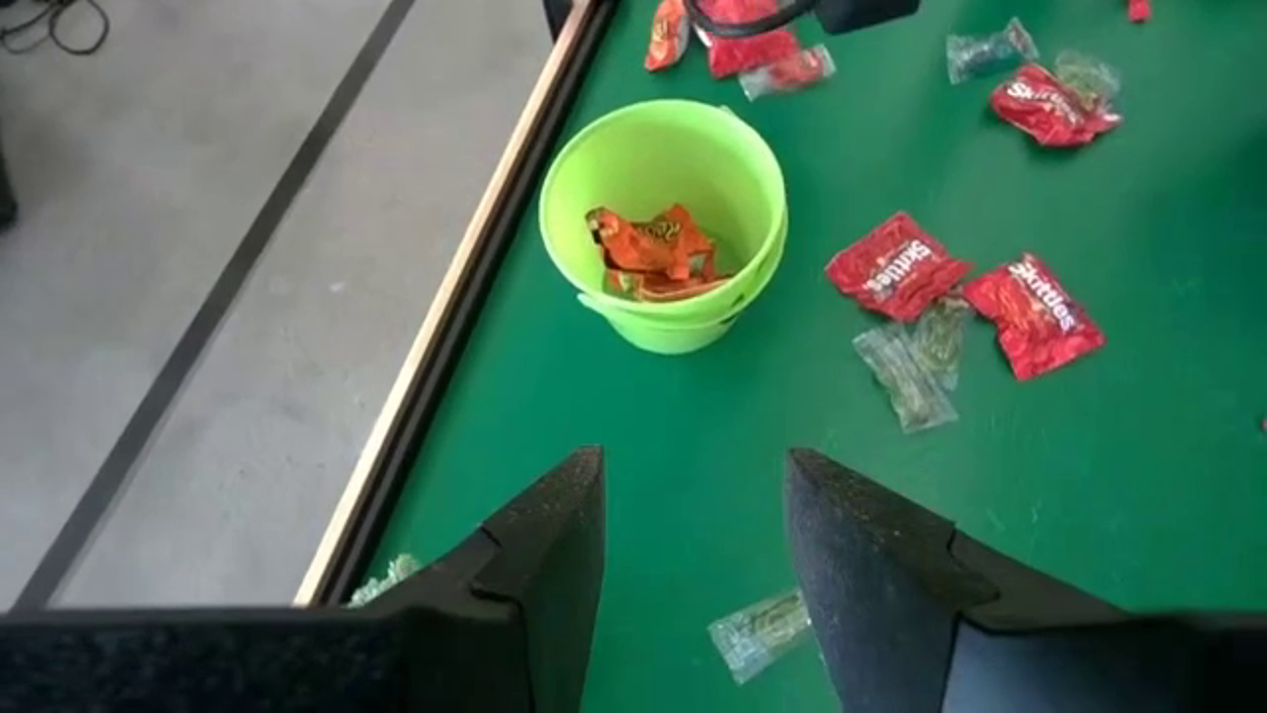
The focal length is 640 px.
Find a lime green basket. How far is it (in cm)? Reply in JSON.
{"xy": [670, 151], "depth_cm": 43.8}
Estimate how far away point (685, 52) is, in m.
0.57
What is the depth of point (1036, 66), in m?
0.52
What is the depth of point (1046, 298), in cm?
43.8
